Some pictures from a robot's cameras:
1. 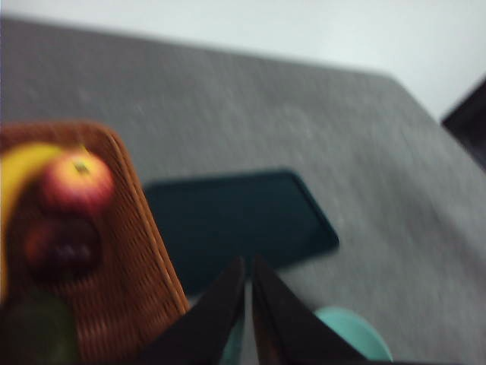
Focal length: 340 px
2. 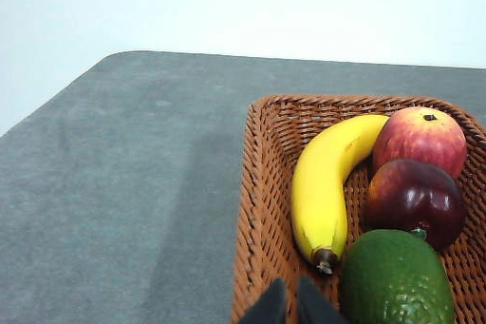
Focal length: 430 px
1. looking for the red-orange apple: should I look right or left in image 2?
right
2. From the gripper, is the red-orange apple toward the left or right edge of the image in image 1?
left
